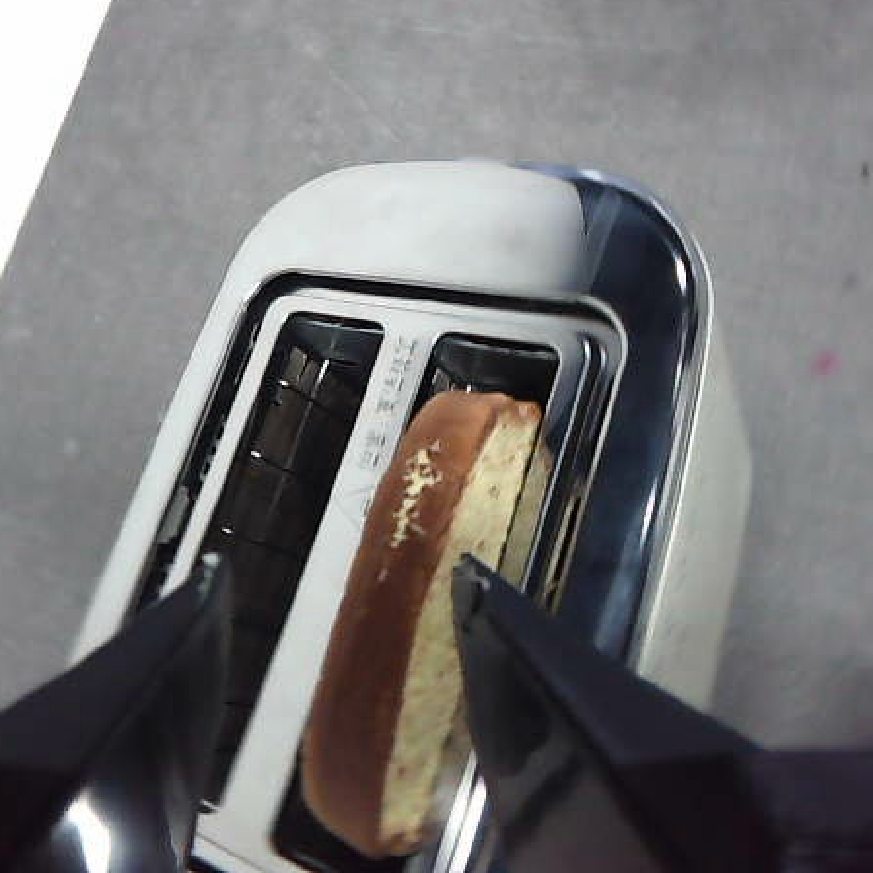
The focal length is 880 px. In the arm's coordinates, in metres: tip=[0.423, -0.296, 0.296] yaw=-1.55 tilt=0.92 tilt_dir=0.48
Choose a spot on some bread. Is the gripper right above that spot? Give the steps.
Bread: at (430, 601)
Spot straight below the gripper: (701, 732)
Gap right in the image ≈ -0.008 m
Gap up in the image ≈ 0.008 m
Image right, in the arm's axes = (cos(yaw), sin(yaw)) = (cos(-1.55), sin(-1.55)) = (0.021, -1.000)
Image up, in the arm's axes = (-sin(yaw), cos(yaw)) = (1.000, 0.021)
Move = gap right * image right + gap up * image up = -0.008 * (0.021, -1.000) + 0.008 * (1.000, 0.021) = (0.008, 0.008) m
Target = tip + move = (0.423, -0.296) + (0.008, 0.008) = (0.431, -0.288) m
Length of the move = sqrt(0.008^2 + 0.008^2) = 0.011 m
Lined up (within 0.02 m)? 0.011 < 0.02, so yes
